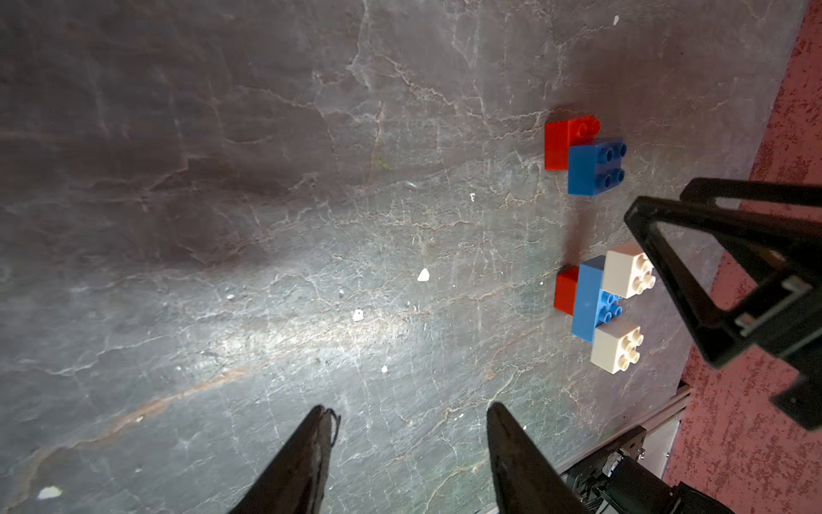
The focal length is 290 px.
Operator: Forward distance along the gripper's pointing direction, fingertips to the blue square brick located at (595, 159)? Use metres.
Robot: I'd say 0.134 metres.
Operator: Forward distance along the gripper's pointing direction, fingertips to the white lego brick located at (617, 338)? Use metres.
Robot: I'd say 0.113 metres.
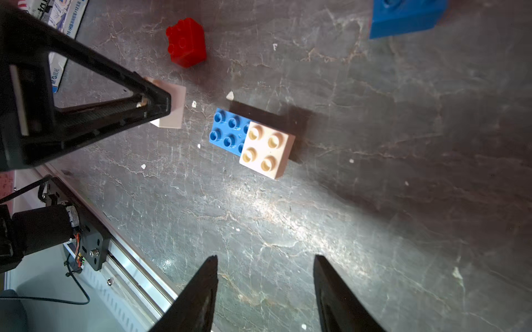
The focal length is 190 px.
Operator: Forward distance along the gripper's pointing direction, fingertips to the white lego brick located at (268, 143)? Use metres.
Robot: I'd say 0.060 metres.
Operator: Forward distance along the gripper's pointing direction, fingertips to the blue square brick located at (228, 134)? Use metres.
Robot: I'd say 0.100 metres.
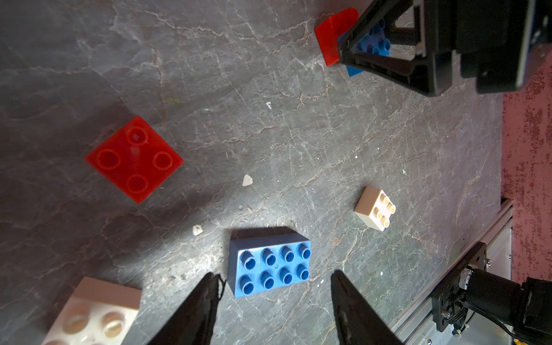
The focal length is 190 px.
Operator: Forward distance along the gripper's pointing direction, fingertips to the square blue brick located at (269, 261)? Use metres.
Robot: I'd say 0.037 metres.
